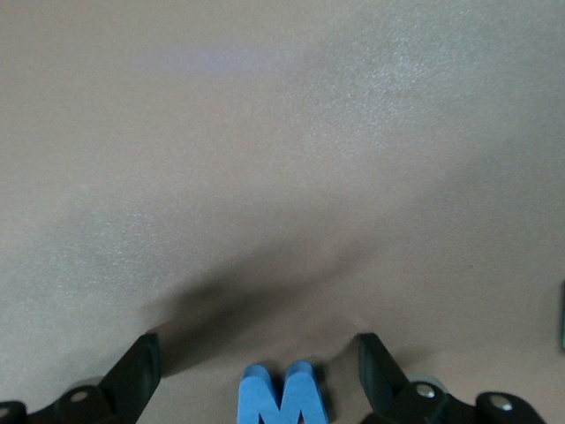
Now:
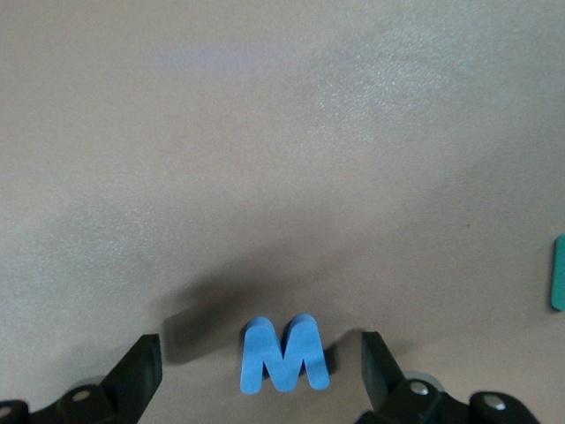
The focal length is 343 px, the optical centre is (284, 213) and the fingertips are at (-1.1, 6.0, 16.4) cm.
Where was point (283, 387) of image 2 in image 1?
out of view
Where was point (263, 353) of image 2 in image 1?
[258, 405]
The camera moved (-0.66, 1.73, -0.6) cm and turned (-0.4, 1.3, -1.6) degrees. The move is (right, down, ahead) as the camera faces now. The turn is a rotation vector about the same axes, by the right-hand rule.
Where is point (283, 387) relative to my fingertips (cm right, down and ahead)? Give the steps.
Match in image 1: out of view, so can't triangulate
Estimated depth: about 14.4 cm
Right of the camera = (x - centre x) * depth / focal length = (283 - 284) * 14.4 / 343 = 0.0 cm
Down from the camera = (y - centre y) * depth / focal length = (387 - 213) * 14.4 / 343 = 7.3 cm
From the fingertips = (right, down, depth) - fingertips = (0.0, 7.3, 14.4) - (-1.1, 6.0, 16.4) = (1.1, 1.3, -2.0) cm
Between the fingers? maybe
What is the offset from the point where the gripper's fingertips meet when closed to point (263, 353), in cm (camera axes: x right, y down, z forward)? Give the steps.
Match in image 1: (258, 405)
Lens distortion: small
Corrected for the turn = (258, 405) rotated by (0.4, -1.3, 1.6) degrees = (245, 401)
Parallax in y = 401 - 353 = 48 px
Pixels from centre = 401 - 213 = 188 px
Depth = (focal length * move down - pixels from centre * move ahead) / parallax = (343 * 1.73 - 188 * (-0.6)) / 48 = (593.39 - (-112.8)) / 48 = 706.19 / 48 = 14.7 cm
Right of the camera = (x - centre x) * depth / focal length = (263 - 284) * 14.7 / 343 = -0.9 cm
Down from the camera = (y - centre y) * depth / focal length = (353 - 213) * 14.7 / 343 = 6.0 cm
From the fingertips = (right, down, depth) - fingertips = (-0.9, 6.0, 14.7) - (-1.1, 6.0, 16.4) = (0.2, 0.0, -1.7) cm
Between the fingers? yes
